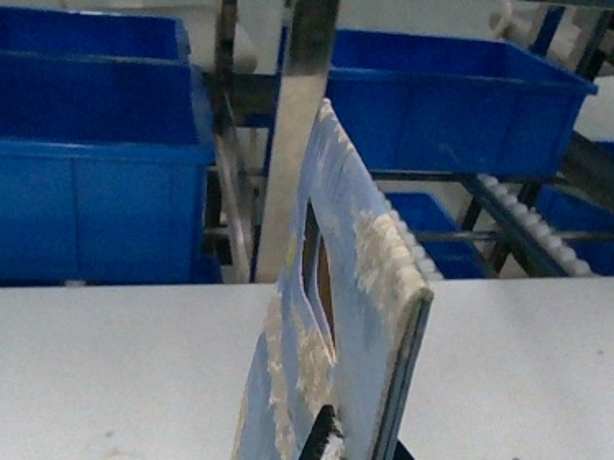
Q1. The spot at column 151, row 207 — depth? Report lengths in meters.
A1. 0.706 m.

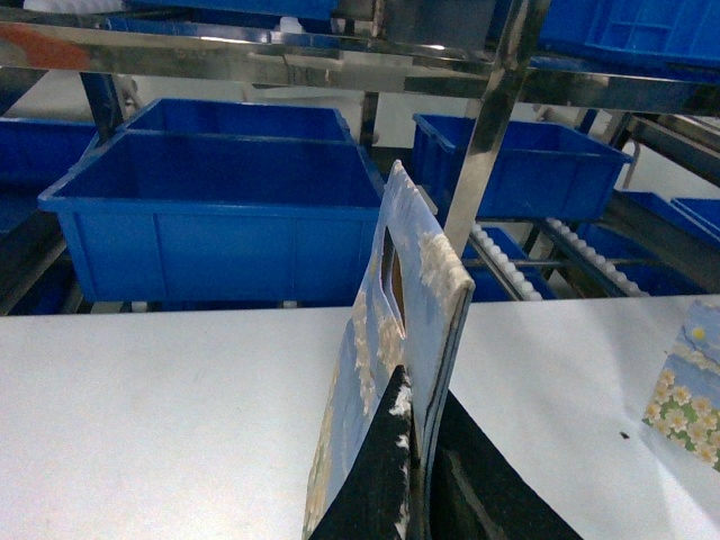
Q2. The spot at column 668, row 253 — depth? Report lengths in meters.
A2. 1.043 m.

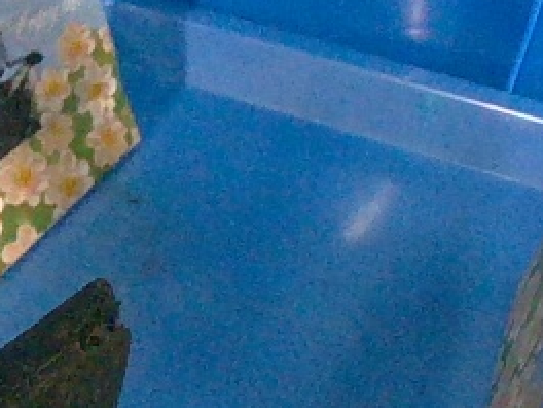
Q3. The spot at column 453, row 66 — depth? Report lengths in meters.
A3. 0.353 m.

